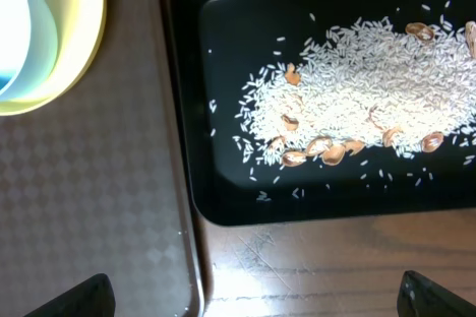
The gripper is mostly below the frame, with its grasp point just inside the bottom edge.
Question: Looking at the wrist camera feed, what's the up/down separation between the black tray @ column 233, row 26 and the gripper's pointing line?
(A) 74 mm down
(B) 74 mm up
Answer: B

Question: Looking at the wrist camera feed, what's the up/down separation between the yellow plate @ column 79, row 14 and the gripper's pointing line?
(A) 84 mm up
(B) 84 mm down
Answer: A

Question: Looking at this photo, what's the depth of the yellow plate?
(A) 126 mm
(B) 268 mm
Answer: B

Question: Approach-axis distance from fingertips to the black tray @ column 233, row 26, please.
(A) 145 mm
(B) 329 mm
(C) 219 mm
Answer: C

